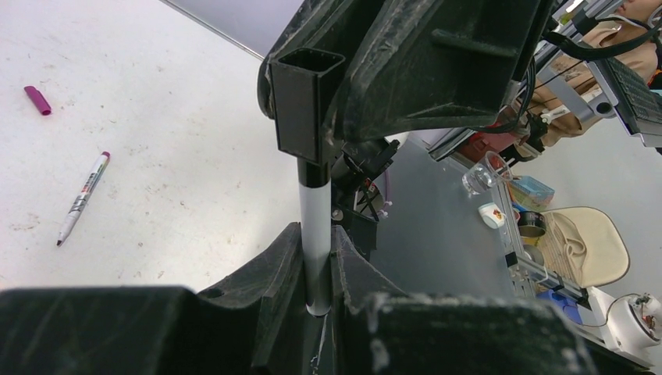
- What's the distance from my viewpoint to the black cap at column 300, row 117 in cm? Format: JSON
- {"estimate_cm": 7.7}
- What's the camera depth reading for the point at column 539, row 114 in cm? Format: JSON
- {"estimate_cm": 128.8}
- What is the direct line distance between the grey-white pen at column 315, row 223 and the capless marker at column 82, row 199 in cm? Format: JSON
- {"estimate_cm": 40.5}
